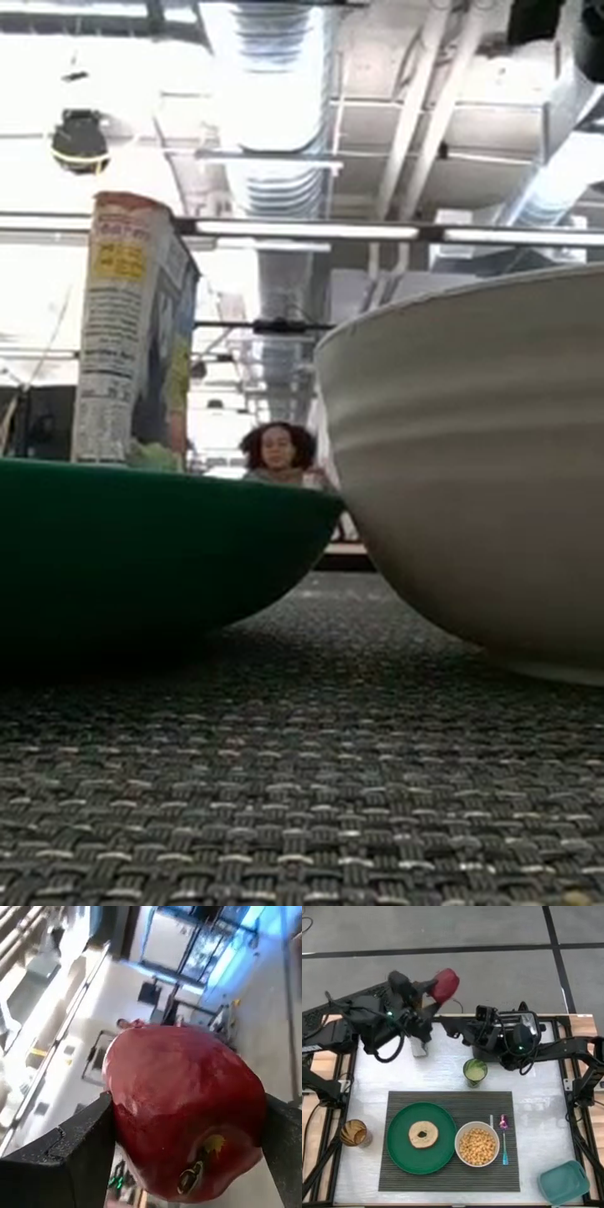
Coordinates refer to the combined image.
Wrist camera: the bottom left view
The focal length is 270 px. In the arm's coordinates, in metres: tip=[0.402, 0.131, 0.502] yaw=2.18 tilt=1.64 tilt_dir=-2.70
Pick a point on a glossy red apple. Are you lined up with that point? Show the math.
Glossy red apple: at (185, 1119)
Spot straight below the gripper: (188, 1106)
Offset right in the picture ≈ 0.004 m
Offset up in the picture ≈ -0.026 m
Picture right, in the arm's axes = (cos(yaw), sin(yaw)) = (cos(2.18), sin(2.18)) = (-0.572, 0.820)
Picture up, in the arm's axes = (-sin(yaw), cos(yaw)) = (-0.820, -0.572)
Move = offset right · picture right + offset up · picture up = 0.004 · (-0.572, 0.820) + (-0.026) · (-0.820, -0.572) = (0.019, 0.018) m
Goal = tip + move = (0.402, 0.131) + (0.019, 0.018) = (0.421, 0.149) m
Length of the move = √(0.019² + 0.018²) = 0.026 m
Lined up (within 0.02 m)? 0.026 ≥ 0.02, so no
